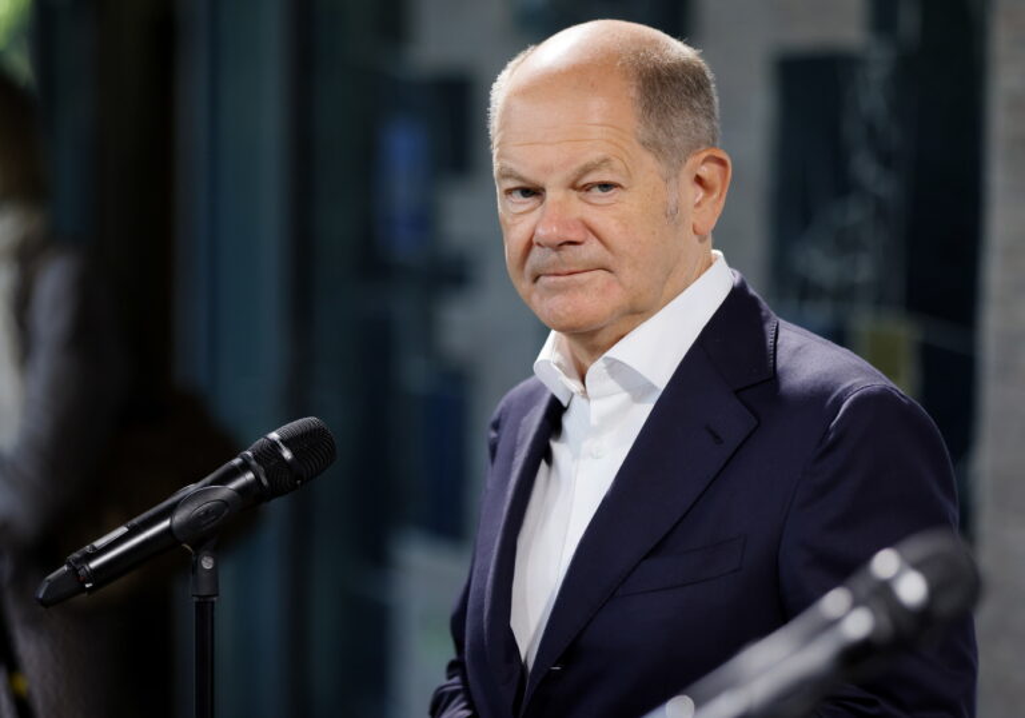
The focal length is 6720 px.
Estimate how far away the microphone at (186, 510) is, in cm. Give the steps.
Edges: (41, 606), (330, 433)
Physical size across the line of sight ≈ 24.4 cm
Size in the image = √((330 - 41)² + (606 - 433)²) = 337 px
Depth = focal length × physical size / size in the image = 6720 × 24.4 / 337 = 486.6 cm
